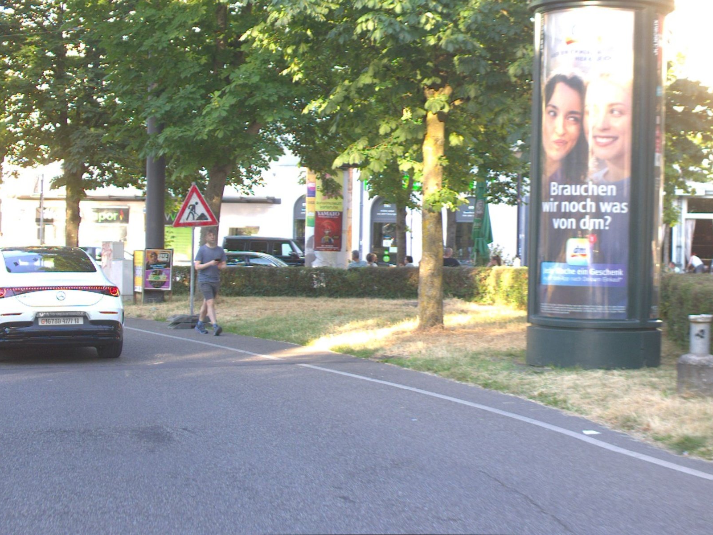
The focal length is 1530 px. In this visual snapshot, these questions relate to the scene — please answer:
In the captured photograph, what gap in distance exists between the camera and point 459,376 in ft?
55.0

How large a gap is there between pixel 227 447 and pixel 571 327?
639cm

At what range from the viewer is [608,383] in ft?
48.9

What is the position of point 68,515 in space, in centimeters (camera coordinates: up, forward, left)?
(-142, 881, 165)

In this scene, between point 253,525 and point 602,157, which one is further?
point 602,157

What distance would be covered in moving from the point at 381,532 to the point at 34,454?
4162 millimetres

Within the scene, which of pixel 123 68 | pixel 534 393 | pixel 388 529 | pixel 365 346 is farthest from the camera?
pixel 123 68

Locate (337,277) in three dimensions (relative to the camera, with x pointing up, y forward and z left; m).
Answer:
(-0.23, 36.61, 0.46)

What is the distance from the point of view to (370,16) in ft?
71.8

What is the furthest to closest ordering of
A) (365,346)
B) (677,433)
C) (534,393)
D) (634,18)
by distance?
1. (365,346)
2. (634,18)
3. (534,393)
4. (677,433)

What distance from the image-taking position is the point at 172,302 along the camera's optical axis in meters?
32.7

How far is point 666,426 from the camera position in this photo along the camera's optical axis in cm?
1192

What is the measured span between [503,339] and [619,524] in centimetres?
1298

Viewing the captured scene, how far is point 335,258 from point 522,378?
27874 millimetres

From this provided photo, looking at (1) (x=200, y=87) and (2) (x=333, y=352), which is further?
(1) (x=200, y=87)

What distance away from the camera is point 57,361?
64.1ft

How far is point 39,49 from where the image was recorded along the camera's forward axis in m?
37.6

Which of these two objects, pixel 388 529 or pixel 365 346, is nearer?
pixel 388 529

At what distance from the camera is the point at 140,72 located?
31373mm

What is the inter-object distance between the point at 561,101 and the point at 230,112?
12.2 meters

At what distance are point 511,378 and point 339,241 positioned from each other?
27.7 meters

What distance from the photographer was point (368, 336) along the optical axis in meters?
22.3

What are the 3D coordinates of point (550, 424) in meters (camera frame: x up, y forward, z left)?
(-1.29, 12.69, -1.61)
